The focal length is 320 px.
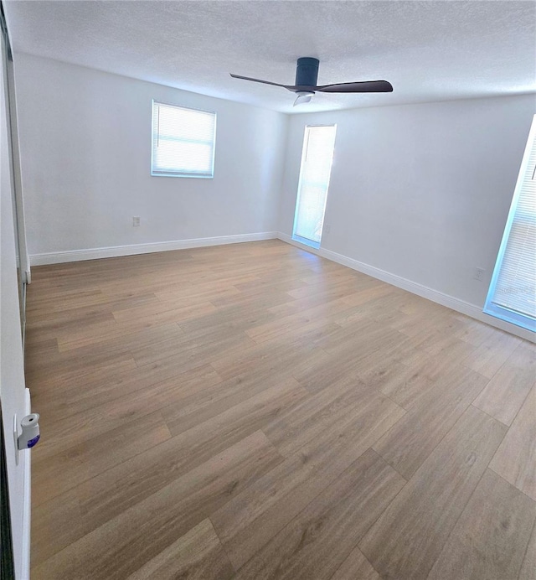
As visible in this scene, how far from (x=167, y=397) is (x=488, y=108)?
386 cm

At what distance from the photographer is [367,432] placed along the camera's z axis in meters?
1.82

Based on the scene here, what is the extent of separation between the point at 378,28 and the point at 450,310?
2865 millimetres

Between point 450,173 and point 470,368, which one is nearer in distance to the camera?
point 470,368

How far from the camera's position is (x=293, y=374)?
7.41ft

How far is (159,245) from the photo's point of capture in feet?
15.0

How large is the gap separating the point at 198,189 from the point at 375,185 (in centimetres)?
251

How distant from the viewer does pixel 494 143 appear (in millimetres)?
3127

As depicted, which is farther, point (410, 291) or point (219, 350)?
point (410, 291)

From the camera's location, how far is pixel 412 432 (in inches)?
73.0

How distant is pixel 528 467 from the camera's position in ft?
5.61

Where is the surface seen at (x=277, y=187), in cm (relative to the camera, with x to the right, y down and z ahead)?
(17, -183, 570)

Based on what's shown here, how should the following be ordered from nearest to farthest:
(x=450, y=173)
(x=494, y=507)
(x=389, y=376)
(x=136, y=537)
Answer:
1. (x=136, y=537)
2. (x=494, y=507)
3. (x=389, y=376)
4. (x=450, y=173)

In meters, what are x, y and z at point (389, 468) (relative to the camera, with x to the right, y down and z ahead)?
(0.62, 0.90, 1.62)

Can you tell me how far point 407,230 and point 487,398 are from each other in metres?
2.34

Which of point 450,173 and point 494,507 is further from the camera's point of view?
point 450,173

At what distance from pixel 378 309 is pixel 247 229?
289cm

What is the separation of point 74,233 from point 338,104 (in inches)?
143

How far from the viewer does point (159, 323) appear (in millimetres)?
2734

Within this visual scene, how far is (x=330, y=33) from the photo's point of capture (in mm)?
1980

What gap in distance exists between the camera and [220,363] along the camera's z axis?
2303 mm

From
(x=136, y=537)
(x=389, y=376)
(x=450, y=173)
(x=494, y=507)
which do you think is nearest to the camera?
(x=136, y=537)

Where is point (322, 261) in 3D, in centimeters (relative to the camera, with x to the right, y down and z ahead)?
(84, -44, 491)
